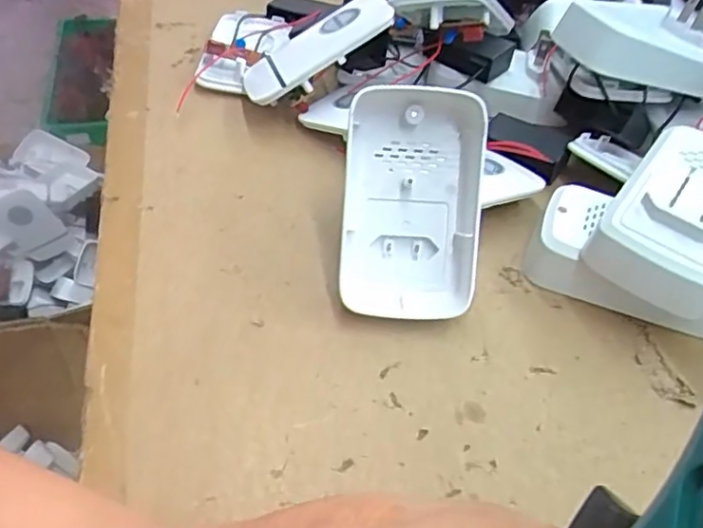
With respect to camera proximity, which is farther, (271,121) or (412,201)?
(271,121)

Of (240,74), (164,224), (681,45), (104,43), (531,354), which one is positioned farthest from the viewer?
(104,43)

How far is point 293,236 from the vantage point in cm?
31.8

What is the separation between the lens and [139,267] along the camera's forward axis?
0.981 ft

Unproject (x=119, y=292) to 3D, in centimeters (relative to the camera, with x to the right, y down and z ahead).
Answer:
(-10.2, 1.3, 28.5)

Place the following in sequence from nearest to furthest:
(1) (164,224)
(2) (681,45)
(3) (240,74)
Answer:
1. (1) (164,224)
2. (2) (681,45)
3. (3) (240,74)

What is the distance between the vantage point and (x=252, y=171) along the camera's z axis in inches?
13.99

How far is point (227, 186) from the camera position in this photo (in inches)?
13.57

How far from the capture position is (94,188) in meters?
0.842

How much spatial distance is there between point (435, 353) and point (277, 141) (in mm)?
172

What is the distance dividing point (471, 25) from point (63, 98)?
1.539 metres

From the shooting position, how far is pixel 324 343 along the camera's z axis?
273 millimetres

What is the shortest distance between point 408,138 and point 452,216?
0.130 feet

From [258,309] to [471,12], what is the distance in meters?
0.207

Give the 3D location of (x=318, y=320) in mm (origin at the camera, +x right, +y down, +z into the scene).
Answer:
(-14, 24, 281)

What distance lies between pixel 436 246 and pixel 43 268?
26.15 inches

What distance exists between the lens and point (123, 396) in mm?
250

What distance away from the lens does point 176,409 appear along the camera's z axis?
0.249 meters

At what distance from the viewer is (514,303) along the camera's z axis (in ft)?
0.982

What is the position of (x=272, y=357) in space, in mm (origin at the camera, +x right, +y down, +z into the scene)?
(-32, 38, 267)

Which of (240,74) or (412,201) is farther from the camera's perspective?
(240,74)

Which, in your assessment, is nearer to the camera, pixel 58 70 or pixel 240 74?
pixel 240 74

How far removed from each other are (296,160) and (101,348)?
153 mm
